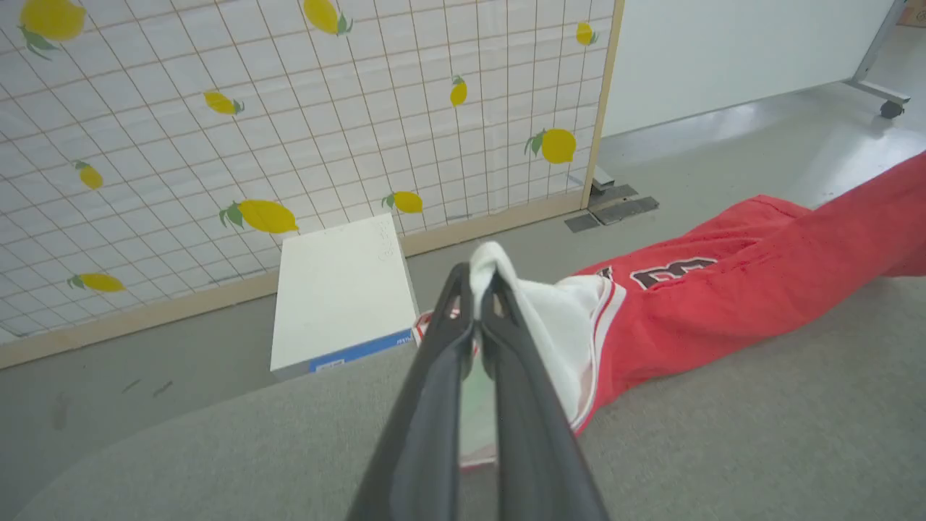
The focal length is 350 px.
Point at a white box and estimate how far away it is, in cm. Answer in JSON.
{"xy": [345, 297], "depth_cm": 59.4}
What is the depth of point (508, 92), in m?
0.640
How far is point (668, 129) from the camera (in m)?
1.120
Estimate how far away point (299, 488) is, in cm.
20.4
